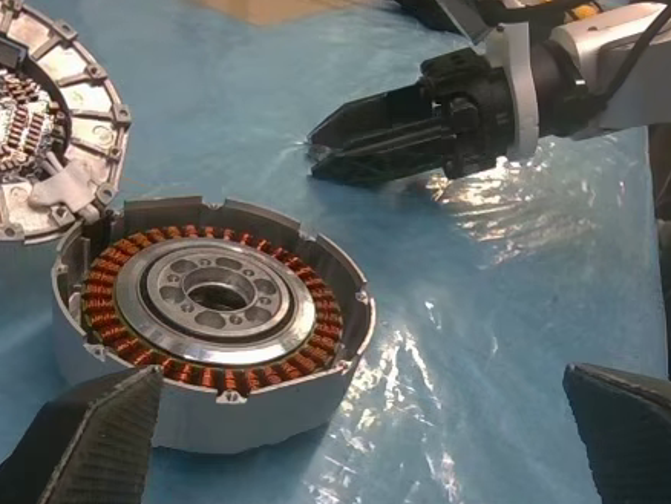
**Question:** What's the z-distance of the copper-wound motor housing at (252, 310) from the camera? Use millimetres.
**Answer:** 187 mm

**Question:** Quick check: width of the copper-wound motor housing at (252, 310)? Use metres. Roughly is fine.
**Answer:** 0.09 m

